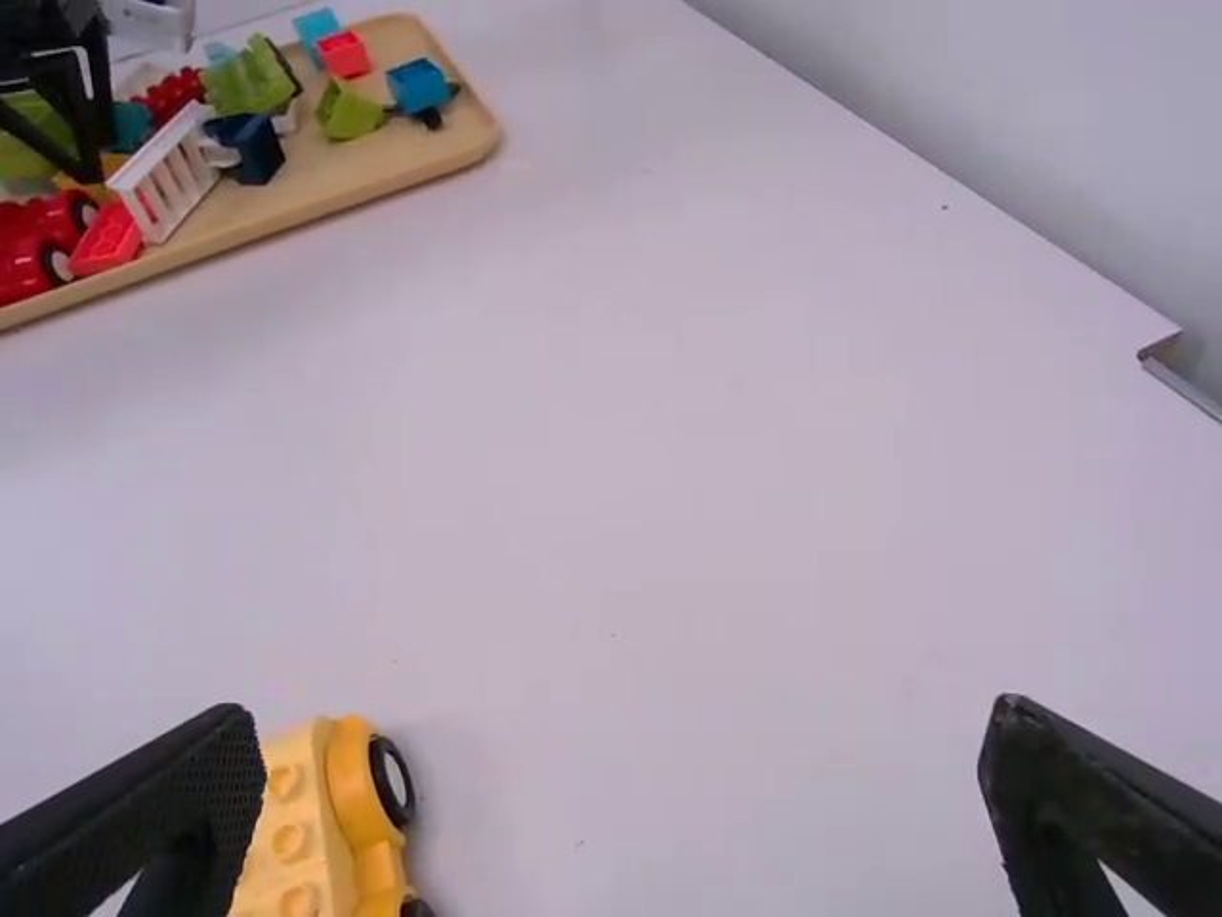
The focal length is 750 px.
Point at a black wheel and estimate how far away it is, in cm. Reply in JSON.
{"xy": [392, 782], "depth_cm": 22.1}
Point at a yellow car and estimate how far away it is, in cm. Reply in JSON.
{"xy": [325, 858], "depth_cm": 18.8}
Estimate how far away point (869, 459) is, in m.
0.29
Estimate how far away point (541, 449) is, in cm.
31.7
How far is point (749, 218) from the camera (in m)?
0.40
